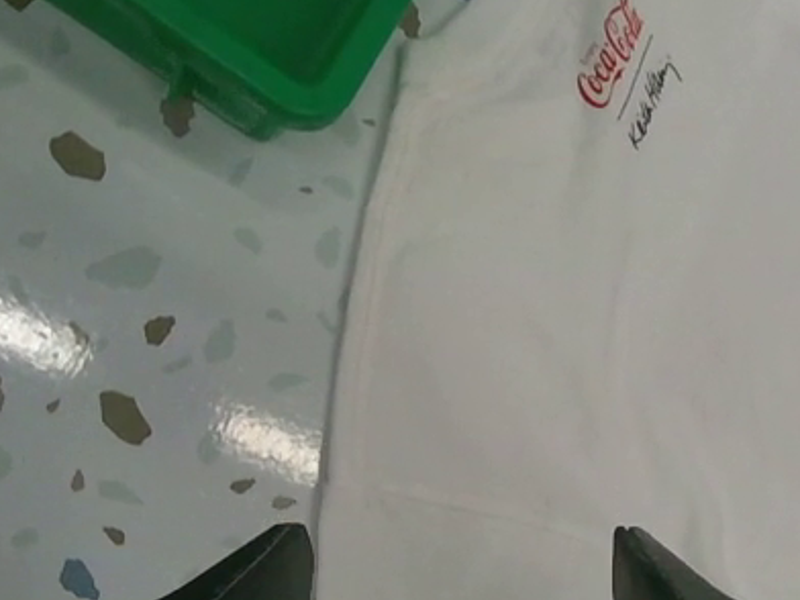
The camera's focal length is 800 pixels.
<question>To back off from the red-and-white chest graphic, should the gripper head right or left in the camera's view?</question>
<answer>left</answer>
<question>Hit the red-and-white chest graphic from its left side, as seen in the image: would it move toward the picture's middle?</question>
<answer>no</answer>
